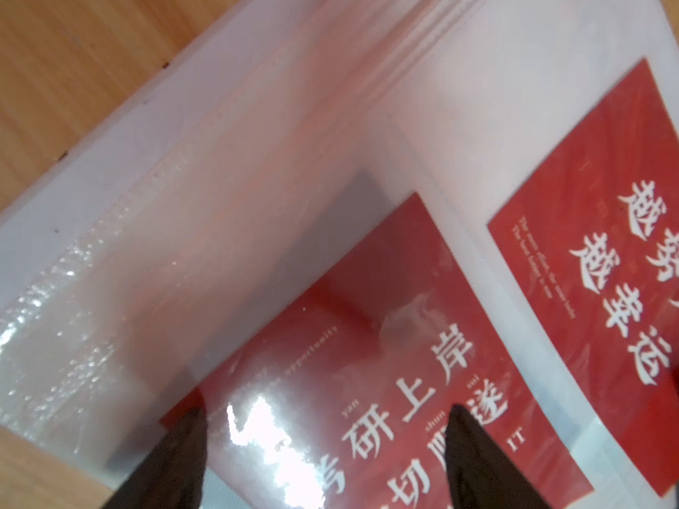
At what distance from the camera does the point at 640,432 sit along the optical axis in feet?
0.587

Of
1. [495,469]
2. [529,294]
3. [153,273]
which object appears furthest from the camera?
[529,294]

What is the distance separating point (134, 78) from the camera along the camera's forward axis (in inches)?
3.49

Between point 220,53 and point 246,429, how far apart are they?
0.353ft

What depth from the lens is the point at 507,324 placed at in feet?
0.465

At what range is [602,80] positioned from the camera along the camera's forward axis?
0.141m

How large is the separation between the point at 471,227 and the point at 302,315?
6.6 cm

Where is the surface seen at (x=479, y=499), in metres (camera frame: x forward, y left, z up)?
(0.081, -0.030, -0.049)

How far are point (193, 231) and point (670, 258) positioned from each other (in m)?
0.199

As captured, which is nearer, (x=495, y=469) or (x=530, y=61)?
(x=495, y=469)

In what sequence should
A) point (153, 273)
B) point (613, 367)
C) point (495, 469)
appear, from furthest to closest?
point (613, 367), point (153, 273), point (495, 469)

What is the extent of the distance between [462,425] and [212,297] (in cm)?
7.4

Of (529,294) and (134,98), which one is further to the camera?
(529,294)

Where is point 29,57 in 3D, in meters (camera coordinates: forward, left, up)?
(0.079, 0.076, 0.045)

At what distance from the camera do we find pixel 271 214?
0.108m

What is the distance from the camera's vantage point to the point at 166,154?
3.74 inches

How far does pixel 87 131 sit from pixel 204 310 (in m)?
0.055

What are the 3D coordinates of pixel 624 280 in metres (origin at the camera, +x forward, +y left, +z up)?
(0.157, -0.119, -0.010)

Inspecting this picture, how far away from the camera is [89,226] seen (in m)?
0.091

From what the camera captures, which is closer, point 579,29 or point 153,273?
point 153,273

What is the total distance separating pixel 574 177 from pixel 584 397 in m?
0.090

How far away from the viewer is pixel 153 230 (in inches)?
3.80

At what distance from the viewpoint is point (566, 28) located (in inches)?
5.15
